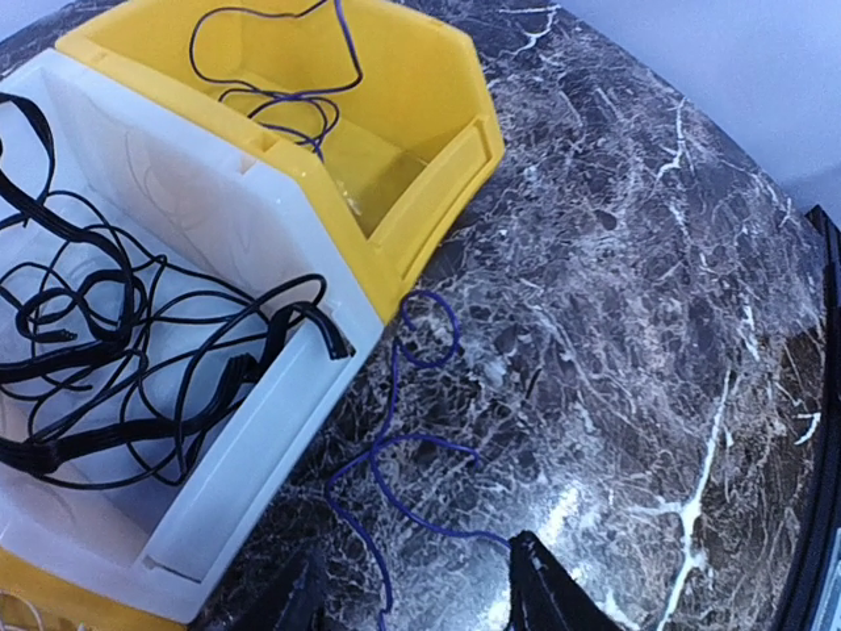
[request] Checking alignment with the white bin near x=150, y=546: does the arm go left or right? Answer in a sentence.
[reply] The white bin near x=150, y=546 is positioned to the gripper's left.
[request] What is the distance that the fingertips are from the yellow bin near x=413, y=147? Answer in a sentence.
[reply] Measured from the fingertips, the yellow bin near x=413, y=147 is 198 millimetres away.
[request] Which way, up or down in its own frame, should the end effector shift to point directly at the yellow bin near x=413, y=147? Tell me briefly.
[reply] Move the gripper up.
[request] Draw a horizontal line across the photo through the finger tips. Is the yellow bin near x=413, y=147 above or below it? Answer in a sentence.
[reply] The yellow bin near x=413, y=147 appears above the finger tips in the photo.
